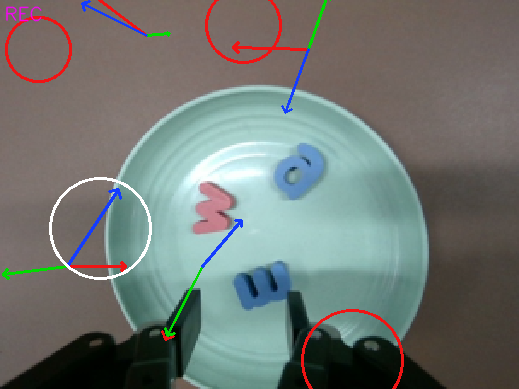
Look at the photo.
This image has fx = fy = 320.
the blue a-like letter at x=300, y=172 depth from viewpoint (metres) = 0.201
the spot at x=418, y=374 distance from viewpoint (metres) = 0.094
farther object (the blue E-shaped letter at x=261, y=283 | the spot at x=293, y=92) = blue E-shaped letter at x=261, y=283
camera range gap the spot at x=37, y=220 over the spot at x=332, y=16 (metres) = 0.050
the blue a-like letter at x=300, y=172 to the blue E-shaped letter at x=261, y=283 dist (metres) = 0.079
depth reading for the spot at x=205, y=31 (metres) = 0.210
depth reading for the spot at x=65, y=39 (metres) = 0.227
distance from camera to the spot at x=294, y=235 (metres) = 0.209
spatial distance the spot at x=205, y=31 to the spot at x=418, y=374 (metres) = 0.219
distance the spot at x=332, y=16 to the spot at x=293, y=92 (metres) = 0.063
